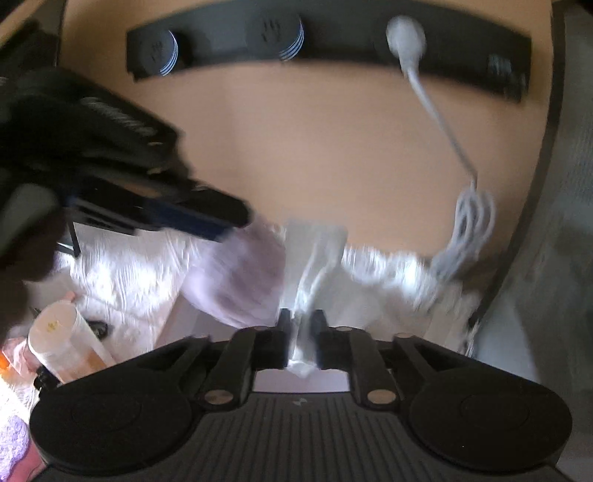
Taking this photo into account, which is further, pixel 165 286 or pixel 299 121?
pixel 165 286

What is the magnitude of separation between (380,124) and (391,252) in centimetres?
15.2

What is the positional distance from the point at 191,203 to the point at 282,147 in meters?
0.20

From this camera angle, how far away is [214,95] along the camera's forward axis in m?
0.27

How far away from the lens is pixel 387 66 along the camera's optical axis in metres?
0.20

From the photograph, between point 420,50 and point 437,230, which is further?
point 437,230

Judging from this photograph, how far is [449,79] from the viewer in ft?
0.62

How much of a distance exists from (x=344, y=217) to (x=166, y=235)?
0.23 m

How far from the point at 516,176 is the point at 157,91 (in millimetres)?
437

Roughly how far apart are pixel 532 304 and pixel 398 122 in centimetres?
21.5

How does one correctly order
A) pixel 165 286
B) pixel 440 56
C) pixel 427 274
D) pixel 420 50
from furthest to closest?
pixel 165 286 → pixel 427 274 → pixel 440 56 → pixel 420 50

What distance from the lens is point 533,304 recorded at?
17.8 centimetres

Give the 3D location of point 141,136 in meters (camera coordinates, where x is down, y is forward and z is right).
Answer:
(-0.039, 0.080, -0.056)

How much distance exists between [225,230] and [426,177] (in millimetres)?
219

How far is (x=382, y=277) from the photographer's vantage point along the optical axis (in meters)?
0.33

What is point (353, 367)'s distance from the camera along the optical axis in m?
0.07

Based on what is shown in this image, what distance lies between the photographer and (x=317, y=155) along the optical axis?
0.28m

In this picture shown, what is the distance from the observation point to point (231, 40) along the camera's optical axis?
215 millimetres

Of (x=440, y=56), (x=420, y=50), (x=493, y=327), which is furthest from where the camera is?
(x=493, y=327)

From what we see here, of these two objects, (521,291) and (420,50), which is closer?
(420,50)

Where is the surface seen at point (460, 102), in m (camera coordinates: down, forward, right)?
(-0.140, 0.204, 0.152)

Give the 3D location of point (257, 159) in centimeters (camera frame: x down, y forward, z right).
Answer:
(-10.3, 30.2, -5.0)

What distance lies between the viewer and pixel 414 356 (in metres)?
0.07
